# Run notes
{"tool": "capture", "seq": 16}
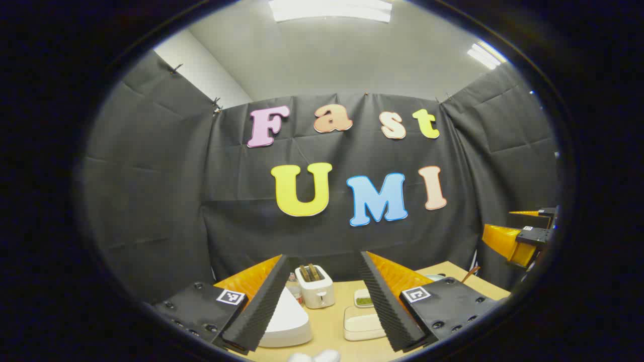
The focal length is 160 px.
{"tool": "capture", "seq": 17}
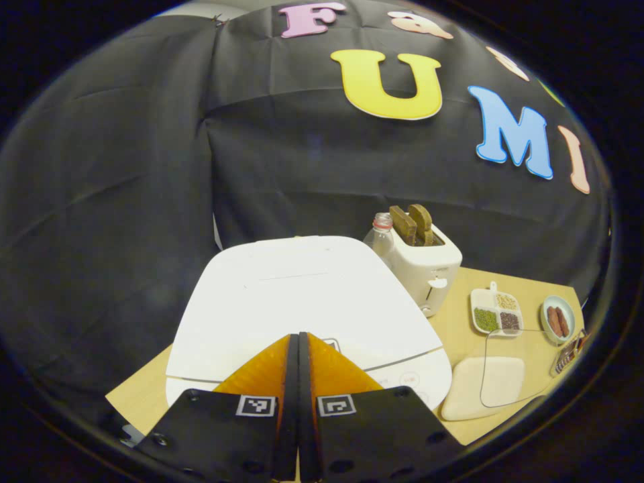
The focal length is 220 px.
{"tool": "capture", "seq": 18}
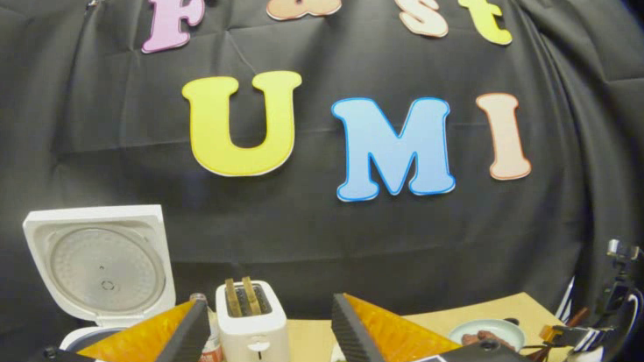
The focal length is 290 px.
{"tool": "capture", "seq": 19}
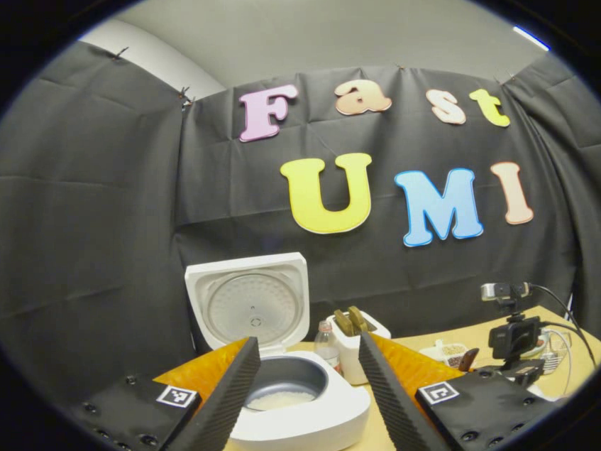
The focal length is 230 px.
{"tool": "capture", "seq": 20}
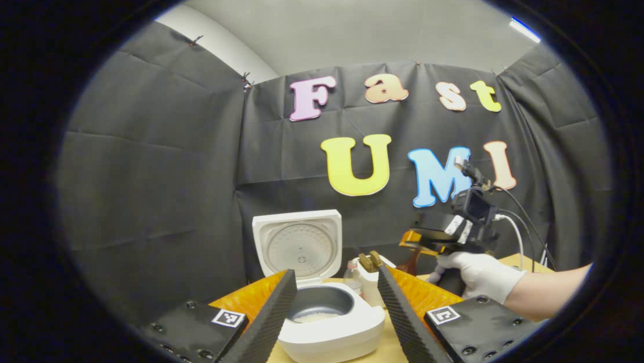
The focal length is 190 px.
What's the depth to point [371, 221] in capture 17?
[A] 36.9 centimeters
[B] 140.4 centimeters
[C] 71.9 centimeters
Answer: C
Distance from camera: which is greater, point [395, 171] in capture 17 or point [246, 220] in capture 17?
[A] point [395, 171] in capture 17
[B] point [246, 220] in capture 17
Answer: B
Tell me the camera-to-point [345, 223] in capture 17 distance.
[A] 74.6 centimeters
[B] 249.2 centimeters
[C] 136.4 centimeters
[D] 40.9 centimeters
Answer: A
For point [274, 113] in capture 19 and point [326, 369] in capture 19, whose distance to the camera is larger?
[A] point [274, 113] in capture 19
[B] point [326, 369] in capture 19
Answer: A
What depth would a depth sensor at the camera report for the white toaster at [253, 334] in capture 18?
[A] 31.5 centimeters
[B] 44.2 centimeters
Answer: B
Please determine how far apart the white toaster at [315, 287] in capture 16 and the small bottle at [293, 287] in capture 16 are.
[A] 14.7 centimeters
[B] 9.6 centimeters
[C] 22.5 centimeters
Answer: B
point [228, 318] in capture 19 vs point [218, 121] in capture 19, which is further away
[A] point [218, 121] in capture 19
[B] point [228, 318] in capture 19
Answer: A
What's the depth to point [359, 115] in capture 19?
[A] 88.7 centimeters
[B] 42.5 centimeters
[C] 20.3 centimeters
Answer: A
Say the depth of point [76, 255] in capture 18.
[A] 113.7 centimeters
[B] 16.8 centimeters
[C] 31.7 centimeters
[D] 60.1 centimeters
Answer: C
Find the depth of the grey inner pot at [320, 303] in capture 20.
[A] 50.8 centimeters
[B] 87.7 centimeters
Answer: A
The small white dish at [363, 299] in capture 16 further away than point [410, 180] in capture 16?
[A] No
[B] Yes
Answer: A
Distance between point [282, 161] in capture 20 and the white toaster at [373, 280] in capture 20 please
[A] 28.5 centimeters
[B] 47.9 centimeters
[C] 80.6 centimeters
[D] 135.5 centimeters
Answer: C
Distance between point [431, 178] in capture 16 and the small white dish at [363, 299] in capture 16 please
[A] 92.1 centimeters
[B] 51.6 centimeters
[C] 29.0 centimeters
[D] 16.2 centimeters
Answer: A
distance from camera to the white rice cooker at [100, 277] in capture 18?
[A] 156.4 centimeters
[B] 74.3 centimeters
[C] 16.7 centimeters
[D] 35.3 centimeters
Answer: D
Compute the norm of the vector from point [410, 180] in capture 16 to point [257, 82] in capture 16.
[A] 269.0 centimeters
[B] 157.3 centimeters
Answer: A
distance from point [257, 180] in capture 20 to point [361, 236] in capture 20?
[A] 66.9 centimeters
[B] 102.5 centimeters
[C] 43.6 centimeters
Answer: A
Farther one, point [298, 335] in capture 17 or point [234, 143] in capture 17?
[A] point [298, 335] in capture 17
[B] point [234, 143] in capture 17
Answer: B
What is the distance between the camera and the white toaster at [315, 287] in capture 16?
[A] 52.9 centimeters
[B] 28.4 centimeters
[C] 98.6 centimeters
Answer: A
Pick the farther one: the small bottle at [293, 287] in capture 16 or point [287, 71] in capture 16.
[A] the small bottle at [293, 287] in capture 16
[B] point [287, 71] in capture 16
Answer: B
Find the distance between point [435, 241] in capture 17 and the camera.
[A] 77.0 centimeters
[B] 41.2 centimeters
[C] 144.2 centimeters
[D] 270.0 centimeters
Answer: B
